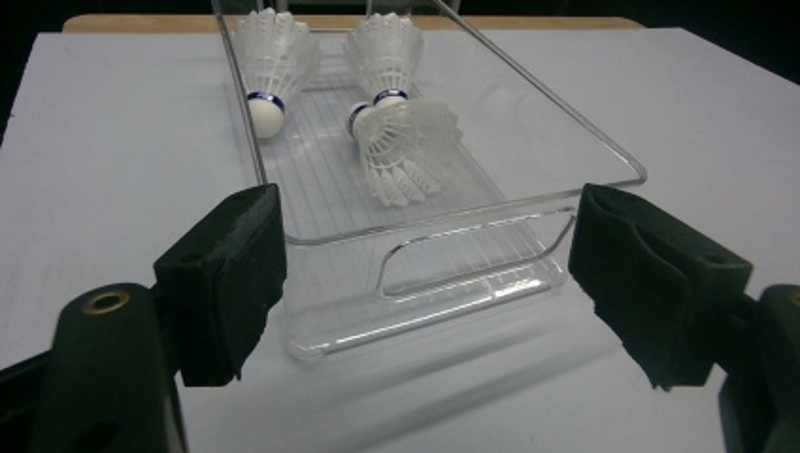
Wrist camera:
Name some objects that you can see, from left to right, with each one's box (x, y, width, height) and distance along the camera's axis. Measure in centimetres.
1. clear plastic bin: [213, 0, 432, 359], 23.0 cm
2. white shuttlecock: [234, 8, 89, 130], 26.6 cm
3. white shuttlecock: [343, 13, 80, 95], 29.1 cm
4. white shuttlecock: [349, 98, 113, 108], 25.7 cm

